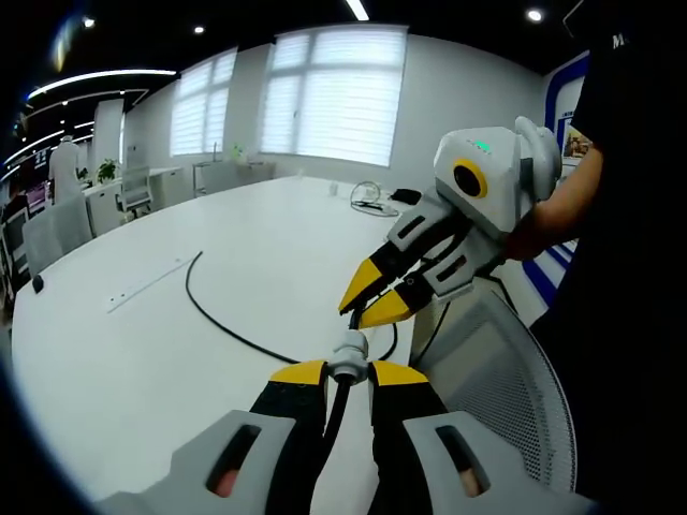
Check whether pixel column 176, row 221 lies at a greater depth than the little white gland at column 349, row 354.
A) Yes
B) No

A

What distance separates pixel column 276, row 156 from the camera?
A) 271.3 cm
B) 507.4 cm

A

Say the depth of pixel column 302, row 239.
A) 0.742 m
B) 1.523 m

A

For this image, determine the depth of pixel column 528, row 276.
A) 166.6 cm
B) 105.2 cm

A

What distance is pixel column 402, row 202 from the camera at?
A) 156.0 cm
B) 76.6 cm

A

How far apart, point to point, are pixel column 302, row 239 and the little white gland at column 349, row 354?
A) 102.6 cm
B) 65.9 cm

B

